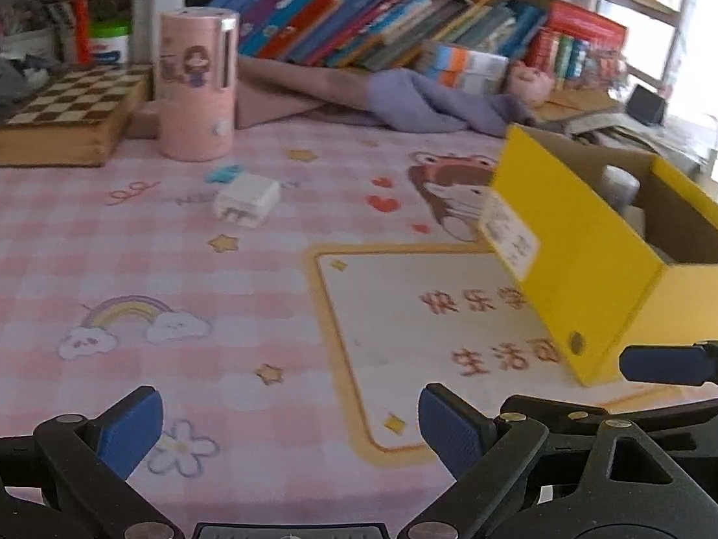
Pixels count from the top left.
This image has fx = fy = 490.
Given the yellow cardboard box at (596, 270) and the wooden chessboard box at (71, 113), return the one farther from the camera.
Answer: the wooden chessboard box
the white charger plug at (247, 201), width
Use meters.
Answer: 0.053 meters
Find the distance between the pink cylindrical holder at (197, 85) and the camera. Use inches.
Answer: 18.5 inches
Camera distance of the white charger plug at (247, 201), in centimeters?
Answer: 42.2 centimeters
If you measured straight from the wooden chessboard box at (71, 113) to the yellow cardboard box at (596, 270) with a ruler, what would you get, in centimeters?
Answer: 54.6 centimeters
